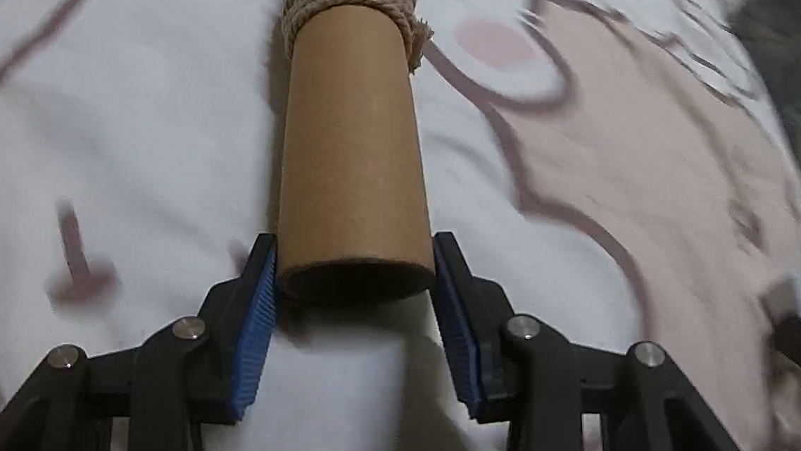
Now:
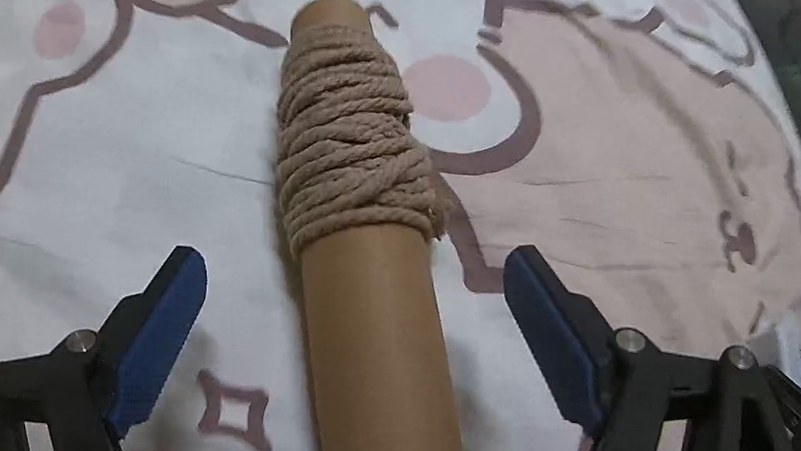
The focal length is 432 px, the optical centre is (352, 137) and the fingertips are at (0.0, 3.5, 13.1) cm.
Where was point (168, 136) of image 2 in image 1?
[223, 33]
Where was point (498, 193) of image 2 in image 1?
[540, 134]
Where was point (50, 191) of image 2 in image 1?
[89, 56]
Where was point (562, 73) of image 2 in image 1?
[595, 60]
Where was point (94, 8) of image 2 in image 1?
out of view
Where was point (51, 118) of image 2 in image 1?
[104, 1]
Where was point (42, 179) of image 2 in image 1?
[83, 46]
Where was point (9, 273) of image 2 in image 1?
[24, 124]
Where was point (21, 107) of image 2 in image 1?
out of view
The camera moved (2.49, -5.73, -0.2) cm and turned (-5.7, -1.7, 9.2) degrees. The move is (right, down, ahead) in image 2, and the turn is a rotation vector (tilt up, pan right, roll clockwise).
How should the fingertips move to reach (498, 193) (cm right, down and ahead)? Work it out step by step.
Match in image 1: (540, 134)
Lens distortion: small
Without the rotation = (540, 134) rotated by (5.7, 1.7, -9.2) degrees = (551, 59)
Disparity in y = 59 − 193 = -134 px
Pixels from centre = 59 − 137 = -78 px
Depth = (focal length × move down − pixels from centre × move ahead) / disparity = (432 × (-5.73) − (-78) × (-0.2)) / (-134) = (-2475.36 − 15.6) / (-134) = -2490.96 / (-134) = 18.6 cm
Right of the camera ≈ 6.6 cm
Down from the camera ≈ 2.5 cm
Offset = (right, down, depth) − fingertips = (6.6, 2.5, 18.6) − (0.0, 3.5, 13.1) = (6.6, -1.0, 5.5) cm
Between the fingers? no
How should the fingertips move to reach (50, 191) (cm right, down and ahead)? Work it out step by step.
Match in image 1: (89, 56)
Lens distortion: too large to triangulate
Depth ≈ 16.2 cm
Right of the camera ≈ -13.9 cm
Down from the camera ≈ 2.5 cm
Offset = (right, down, depth) − fingertips = (-13.9, 2.5, 16.2) − (0.0, 3.5, 13.1) = (-13.9, -1.0, 3.1) cm
Between the fingers? no
